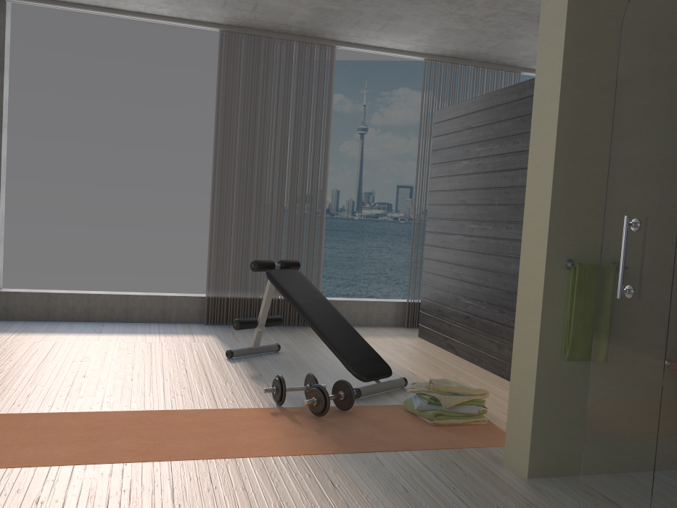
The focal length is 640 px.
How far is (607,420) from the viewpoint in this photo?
240 centimetres

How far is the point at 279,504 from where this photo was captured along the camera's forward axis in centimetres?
242

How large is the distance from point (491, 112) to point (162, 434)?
3.43 metres

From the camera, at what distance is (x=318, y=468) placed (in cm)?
279

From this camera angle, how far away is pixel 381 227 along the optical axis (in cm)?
3573

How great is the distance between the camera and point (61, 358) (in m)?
4.44

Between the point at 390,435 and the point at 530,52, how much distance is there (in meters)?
4.31

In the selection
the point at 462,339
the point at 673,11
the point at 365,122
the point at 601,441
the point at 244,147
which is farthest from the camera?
the point at 365,122

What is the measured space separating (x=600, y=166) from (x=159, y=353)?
3.34 metres

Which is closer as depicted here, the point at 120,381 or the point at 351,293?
the point at 120,381

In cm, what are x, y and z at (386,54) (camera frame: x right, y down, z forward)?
(47, -198, 639)

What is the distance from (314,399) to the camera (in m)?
3.46

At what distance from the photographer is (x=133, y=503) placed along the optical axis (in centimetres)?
235

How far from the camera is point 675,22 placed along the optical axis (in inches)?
85.8

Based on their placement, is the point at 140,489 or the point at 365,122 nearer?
the point at 140,489

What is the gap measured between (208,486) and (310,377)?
4.21 ft

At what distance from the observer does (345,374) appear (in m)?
4.49

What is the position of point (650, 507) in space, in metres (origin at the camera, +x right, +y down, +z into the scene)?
(1.06, 0.86, 2.18)

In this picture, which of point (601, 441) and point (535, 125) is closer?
point (601, 441)

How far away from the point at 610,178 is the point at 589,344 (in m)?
0.76

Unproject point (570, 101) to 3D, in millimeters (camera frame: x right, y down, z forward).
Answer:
(989, -651, 2750)

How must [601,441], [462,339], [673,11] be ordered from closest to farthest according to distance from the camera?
[673,11] < [601,441] < [462,339]

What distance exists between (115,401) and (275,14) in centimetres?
350
